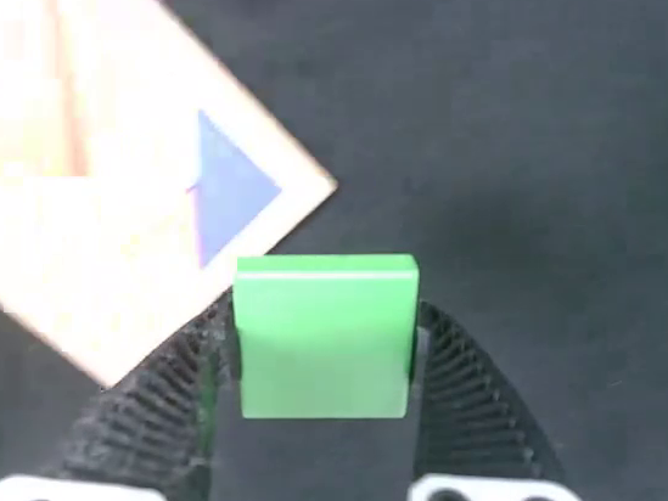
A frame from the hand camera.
Query: How far into the scene is the green square near (325, 333), counting from the camera? A rough figure will do. Answer in a sentence.
Result: Relative to the camera, the green square near (325, 333) sits at a depth of 12 cm.
Query: does the spot at pixel (464, 377) sit further than 20 cm away from the lens
Result: nope
Query: How far is the spot at pixel (432, 57) from where the picture was taken? A rough figure will do. Answer in a sentence.
Result: From the lens, the spot at pixel (432, 57) is about 19 cm away.
Query: Between the spot at pixel (124, 101) and the spot at pixel (123, 434), what's closest to the camera? Answer in a sentence.
Result: For the spot at pixel (124, 101) versus the spot at pixel (123, 434), closer to the camera is the spot at pixel (123, 434).
Query: Estimate how far from the lens the spot at pixel (570, 300) is. A rough figure will do. Answer in a sentence.
Result: The camera sees the spot at pixel (570, 300) at a depth of 23 cm.
Query: the spot at pixel (334, 328) vs the spot at pixel (191, 307), which is further away
Answer in a sentence.
Result: Of the spot at pixel (334, 328) and the spot at pixel (191, 307), the more distant from the viewpoint is the spot at pixel (191, 307).
